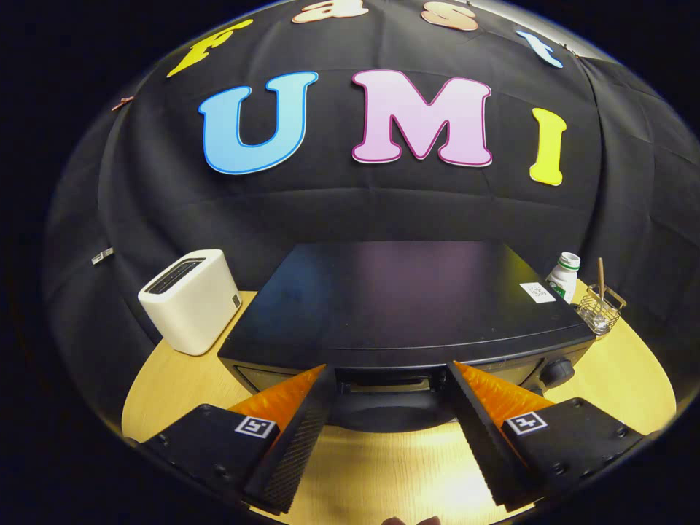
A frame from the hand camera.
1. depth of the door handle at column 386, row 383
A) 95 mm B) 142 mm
B)
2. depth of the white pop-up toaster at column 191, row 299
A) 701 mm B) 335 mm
B)
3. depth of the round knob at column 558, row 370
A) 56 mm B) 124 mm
B)
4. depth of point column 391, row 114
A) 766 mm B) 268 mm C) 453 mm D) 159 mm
C)
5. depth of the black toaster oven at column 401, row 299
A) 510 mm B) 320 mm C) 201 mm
C)
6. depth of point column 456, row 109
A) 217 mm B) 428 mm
B)
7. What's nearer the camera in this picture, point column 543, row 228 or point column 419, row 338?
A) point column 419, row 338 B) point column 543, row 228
A)
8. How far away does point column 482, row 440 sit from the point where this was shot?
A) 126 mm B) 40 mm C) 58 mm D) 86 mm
C)
